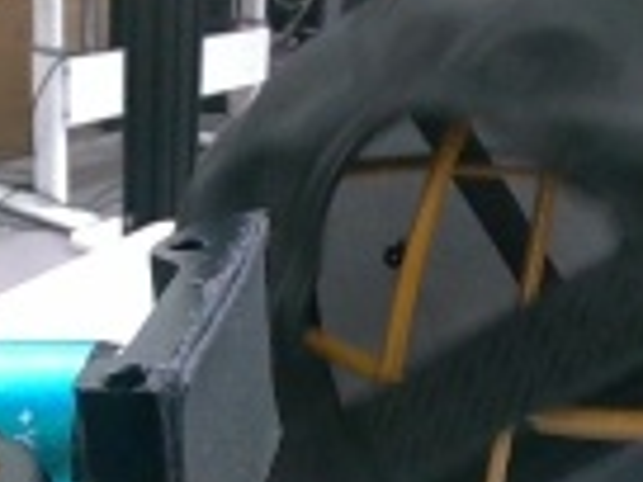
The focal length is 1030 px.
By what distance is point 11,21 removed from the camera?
2.61 meters

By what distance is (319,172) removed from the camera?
0.738 feet

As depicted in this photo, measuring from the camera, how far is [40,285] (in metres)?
0.68

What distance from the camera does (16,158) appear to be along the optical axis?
275.7 cm

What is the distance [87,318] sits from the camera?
2.018 feet
